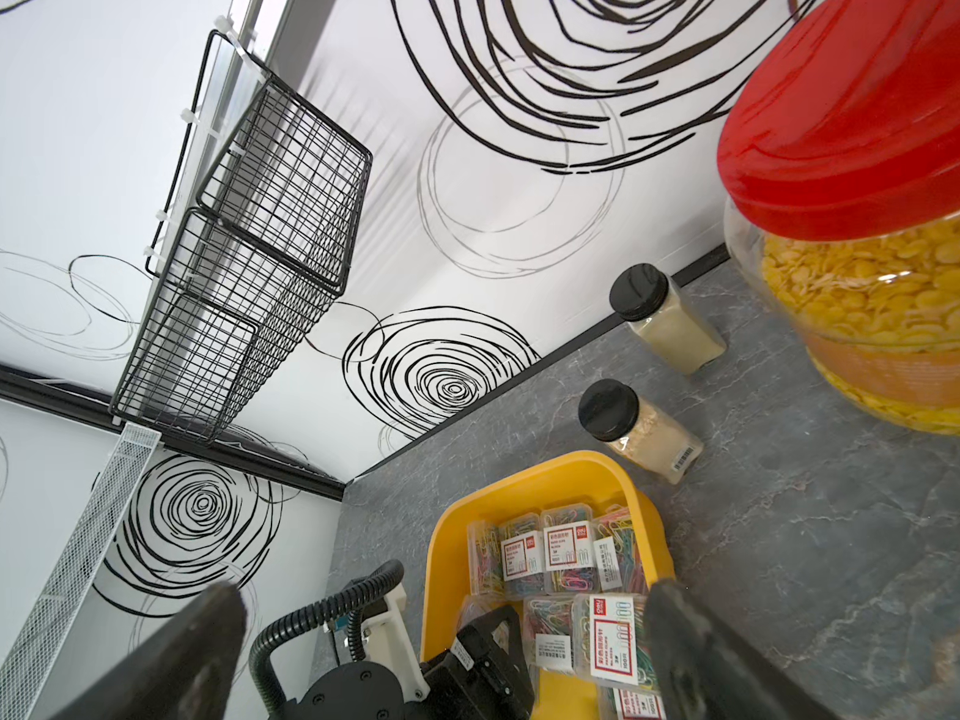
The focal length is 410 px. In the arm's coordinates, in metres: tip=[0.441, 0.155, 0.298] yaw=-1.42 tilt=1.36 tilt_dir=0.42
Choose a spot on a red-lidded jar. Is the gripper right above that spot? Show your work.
Red-lidded jar: at (882, 146)
Where the gripper would land: (850, 719)
Gap right in the image: about 0.133 m
Gap up in the image: about 0.115 m
Image right, in the arm's axes = (cos(yaw), sin(yaw)) = (cos(-1.42), sin(-1.42)) = (0.150, -0.989)
Image up, in the arm's axes = (-sin(yaw), cos(yaw)) = (0.989, 0.150)
Move = gap right * image right + gap up * image up = 0.133 * (0.150, -0.989) + 0.115 * (0.989, 0.150) = (0.134, -0.114) m
Goal = tip + move = (0.441, 0.155) + (0.134, -0.114) = (0.575, 0.041) m
Length of the move = sqrt(0.134^2 + (-0.114)^2) = 0.176 m
Lined up (within 0.02 m)? 0.176 >= 0.02, so no
